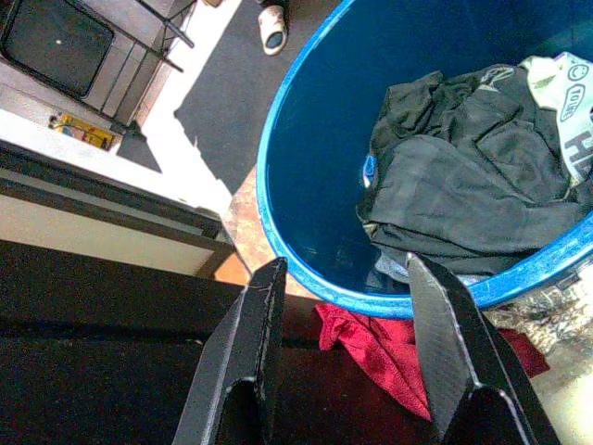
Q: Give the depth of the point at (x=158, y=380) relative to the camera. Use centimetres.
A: Close to 27.4 cm.
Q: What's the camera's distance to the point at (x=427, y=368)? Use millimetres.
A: I'd estimate 87 mm.
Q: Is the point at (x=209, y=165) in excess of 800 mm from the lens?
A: Yes.
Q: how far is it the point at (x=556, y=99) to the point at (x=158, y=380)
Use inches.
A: That's roughly 15.5 in.
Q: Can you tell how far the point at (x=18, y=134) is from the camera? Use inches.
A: Maybe 37.7 in.
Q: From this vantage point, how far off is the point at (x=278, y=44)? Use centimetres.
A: Close to 126.7 cm.
